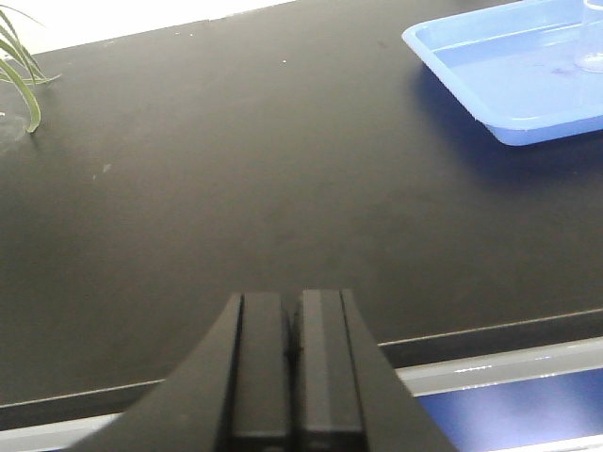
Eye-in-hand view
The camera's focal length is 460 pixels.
1. How far off is the blue tray at (499, 85) from whoever took this picture, in millimetres? Return JSON.
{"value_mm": 443}
2. Distance between the surface at (388, 322) and the blue tray at (499, 85) please
In millimetres, please. Return JSON.
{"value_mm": 296}
3. I'm trying to tell which is farther from the camera, the surface at (388, 322) or the surface at (73, 322). Return JSON.
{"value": "surface at (73, 322)"}
4. What is the distance between the camera and the surface at (428, 101), in millimetres? Return JSON.
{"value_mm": 440}
5. From this vantage point, how far off is the surface at (209, 231), in millimetres? Return JSON.
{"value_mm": 347}
6. Is the surface at (137, 369) located more distant from the camera compared to the surface at (206, 359)? Return JSON.
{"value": true}
7. Measure the surface at (428, 101) to the surface at (73, 322), straight line. In millimetres, please. Return JSON.
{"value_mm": 348}
8. If I'm looking through this camera, how far away is the surface at (271, 437), in millimetres? Return JSON.
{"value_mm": 73}
